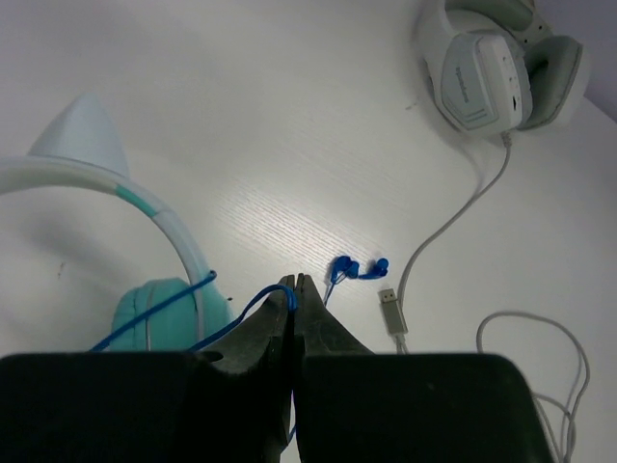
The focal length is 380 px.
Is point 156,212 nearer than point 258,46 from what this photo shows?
Yes

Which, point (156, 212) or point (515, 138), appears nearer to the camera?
point (156, 212)

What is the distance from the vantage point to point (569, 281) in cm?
48.7

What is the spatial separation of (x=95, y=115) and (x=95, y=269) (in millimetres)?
155

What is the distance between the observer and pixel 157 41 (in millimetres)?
349

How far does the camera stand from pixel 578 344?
477 millimetres

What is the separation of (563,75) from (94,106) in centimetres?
45.1

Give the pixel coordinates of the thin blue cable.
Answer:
(226, 331)

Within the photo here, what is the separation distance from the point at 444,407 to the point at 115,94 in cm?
37.8

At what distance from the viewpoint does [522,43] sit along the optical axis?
19.56 inches

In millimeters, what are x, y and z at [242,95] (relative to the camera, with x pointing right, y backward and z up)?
(-66, -370, 135)

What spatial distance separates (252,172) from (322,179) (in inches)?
2.83

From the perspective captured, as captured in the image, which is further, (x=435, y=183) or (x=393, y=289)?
(x=435, y=183)

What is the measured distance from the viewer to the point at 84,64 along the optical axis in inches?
12.81

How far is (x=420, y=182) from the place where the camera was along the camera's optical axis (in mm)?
428

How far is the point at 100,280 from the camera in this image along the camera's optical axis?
310 millimetres

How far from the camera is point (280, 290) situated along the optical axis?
0.125 m

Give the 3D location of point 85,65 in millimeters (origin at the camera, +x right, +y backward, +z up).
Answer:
(-195, -325, 146)
